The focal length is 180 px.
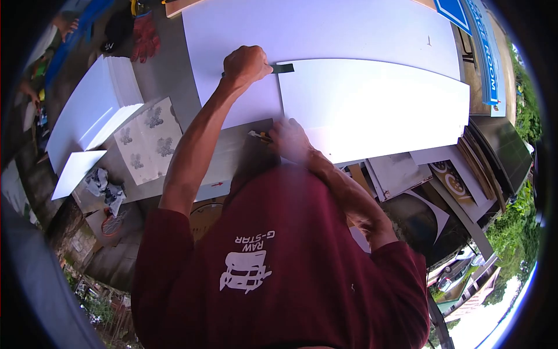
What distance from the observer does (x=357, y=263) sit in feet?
0.702

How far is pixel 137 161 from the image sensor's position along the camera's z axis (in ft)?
1.760

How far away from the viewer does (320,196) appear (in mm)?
323

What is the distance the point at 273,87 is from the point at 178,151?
0.996ft

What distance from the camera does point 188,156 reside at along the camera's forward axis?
0.906 feet

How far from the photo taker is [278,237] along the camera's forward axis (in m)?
0.224

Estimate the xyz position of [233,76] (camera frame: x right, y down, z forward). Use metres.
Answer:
(-0.072, -0.183, 0.274)

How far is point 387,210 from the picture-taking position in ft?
3.557

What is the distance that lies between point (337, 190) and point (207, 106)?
0.320m

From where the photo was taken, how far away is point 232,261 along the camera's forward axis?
21.0 cm

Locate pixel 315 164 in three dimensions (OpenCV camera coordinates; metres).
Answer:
(0.097, -0.036, 0.413)

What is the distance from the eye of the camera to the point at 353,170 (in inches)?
51.78

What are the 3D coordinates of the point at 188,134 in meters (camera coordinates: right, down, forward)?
(-0.151, -0.080, 0.281)

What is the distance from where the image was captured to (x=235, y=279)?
185 millimetres

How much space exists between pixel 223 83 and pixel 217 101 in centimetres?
3.8

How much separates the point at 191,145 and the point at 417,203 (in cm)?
144.8
